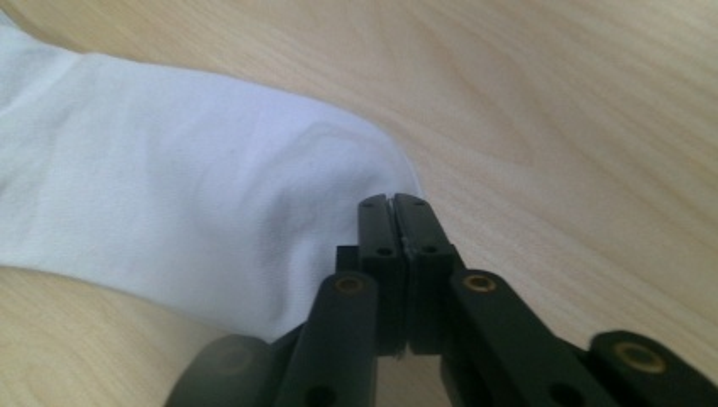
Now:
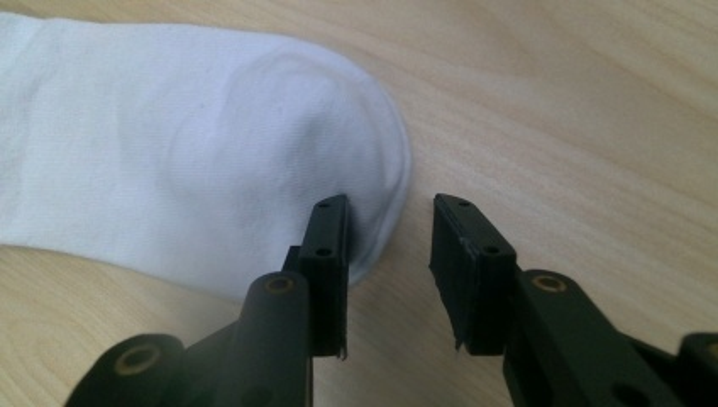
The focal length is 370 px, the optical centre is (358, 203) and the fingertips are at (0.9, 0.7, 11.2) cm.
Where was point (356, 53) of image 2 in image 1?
[381, 124]
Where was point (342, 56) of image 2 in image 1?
[370, 124]
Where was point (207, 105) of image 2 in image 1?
[237, 152]
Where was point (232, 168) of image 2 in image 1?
[258, 214]
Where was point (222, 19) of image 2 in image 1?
[257, 75]
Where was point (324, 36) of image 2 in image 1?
[352, 104]
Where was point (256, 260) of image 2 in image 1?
[275, 297]
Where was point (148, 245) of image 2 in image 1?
[166, 276]
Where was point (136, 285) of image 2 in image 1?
[143, 317]
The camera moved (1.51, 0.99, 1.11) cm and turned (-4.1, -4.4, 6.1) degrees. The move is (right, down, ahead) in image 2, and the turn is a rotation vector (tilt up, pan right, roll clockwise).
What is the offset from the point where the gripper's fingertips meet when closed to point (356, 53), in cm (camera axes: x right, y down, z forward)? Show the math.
Same point in image 1: (381, 124)
Lens distortion: small
With the camera's turn undone = (381, 124) rotated by (4.1, 4.4, -6.1) degrees = (400, 92)
Shift in x = 400 − 356 = 44 px
Pixels from centre = 400 − 358 = 42 px
Depth = (focal length × move right − pixels from centre × move ahead) ÷ shift = (370 × 1.51 − 42 × 1.11) ÷ 44 = (558.7 − 46.62) ÷ 44 = 512.08 ÷ 44 = 11.6 cm
Right of the camera = (x − centre x) × depth ÷ focal length = (356 − 358) × 11.6 ÷ 370 = -0.1 cm
Down from the camera = (y − centre y) × depth ÷ focal length = (53 − 203) × 11.6 ÷ 370 = -4.7 cm
Offset = (right, down, depth) − fingertips = (-0.1, -4.7, 11.6) − (0.9, 0.7, 11.2) = (-1.0, -5.4, 0.4) cm
Would closing now pinch that exact spot? no
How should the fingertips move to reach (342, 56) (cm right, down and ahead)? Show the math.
Same point in image 1: (370, 124)
Lens distortion: small
With the camera's turn undone = (370, 124) rotated by (4.1, 4.4, -6.1) degrees = (389, 93)
Shift in x = 389 − 342 = 47 px
Pixels from centre = 389 − 358 = 31 px
Depth = (focal length × move right − pixels from centre × move ahead) ÷ shift = (370 × 1.51 − 31 × 1.11) ÷ 47 = (558.7 − 34.41) ÷ 47 = 524.29 ÷ 47 = 11.2 cm
Right of the camera = (x − centre x) × depth ÷ focal length = (342 − 358) × 11.2 ÷ 370 = -0.5 cm
Down from the camera = (y − centre y) × depth ÷ focal length = (56 − 203) × 11.2 ÷ 370 = -4.4 cm
Offset = (right, down, depth) − fingertips = (-0.5, -4.4, 11.2) − (0.9, 0.7, 11.2) = (-1.4, -5.1, 0.0) cm
Would closing now pinch that exact spot? no
